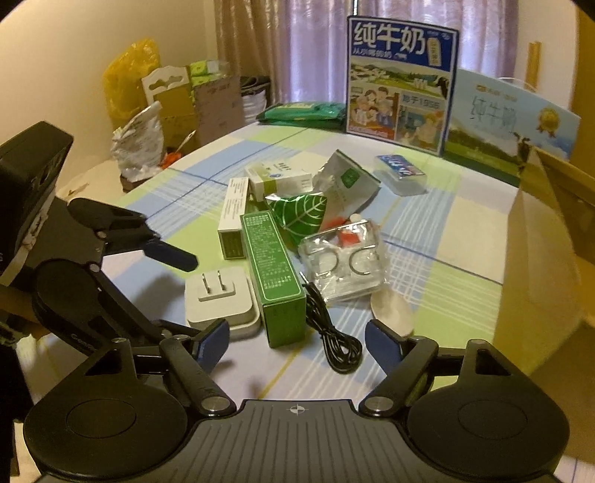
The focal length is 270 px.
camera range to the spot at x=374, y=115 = 52 centimetres
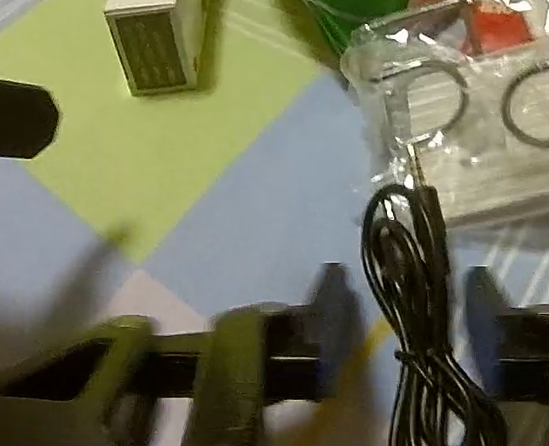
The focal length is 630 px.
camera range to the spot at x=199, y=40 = 24 centimetres
